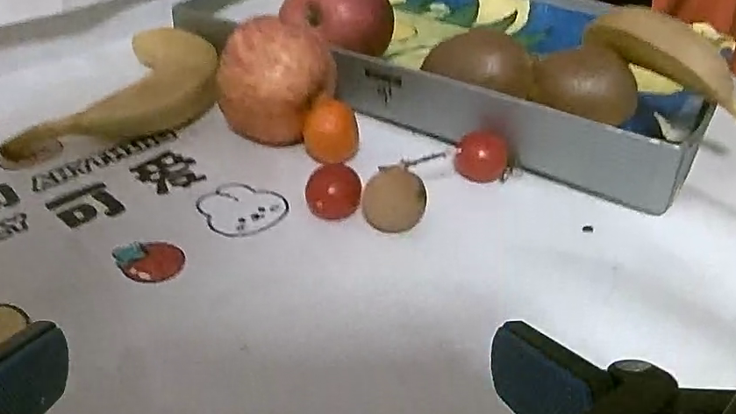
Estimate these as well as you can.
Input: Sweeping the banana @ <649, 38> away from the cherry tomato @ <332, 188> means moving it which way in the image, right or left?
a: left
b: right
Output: b: right
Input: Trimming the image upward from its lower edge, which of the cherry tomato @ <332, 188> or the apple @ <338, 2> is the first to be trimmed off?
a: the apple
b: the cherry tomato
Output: b: the cherry tomato
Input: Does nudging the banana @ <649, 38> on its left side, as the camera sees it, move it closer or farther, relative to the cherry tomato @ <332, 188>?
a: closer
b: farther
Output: b: farther
